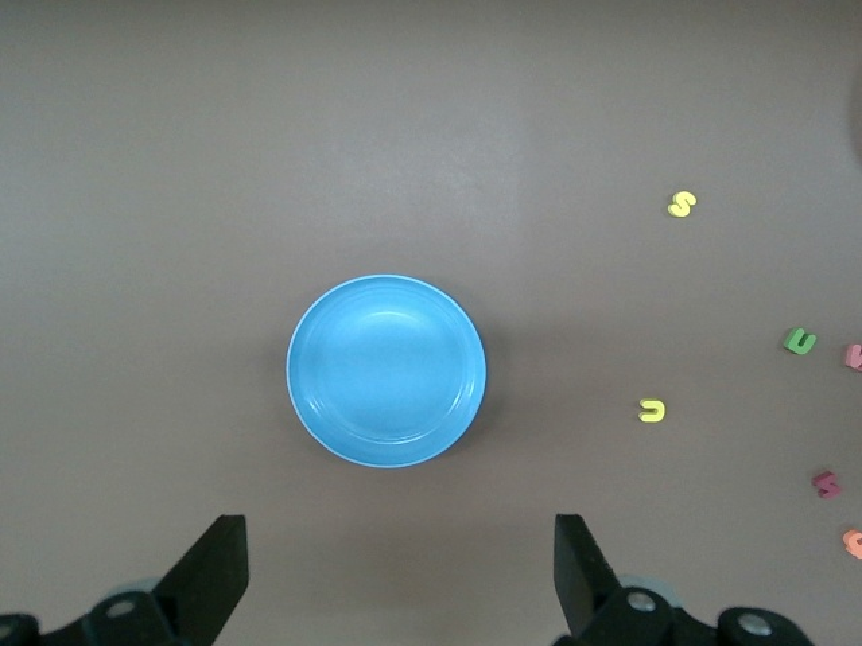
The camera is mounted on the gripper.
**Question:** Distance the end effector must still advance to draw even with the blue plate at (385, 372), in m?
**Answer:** ~0.375m

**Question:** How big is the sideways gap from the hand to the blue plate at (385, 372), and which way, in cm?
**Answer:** left 4.1cm

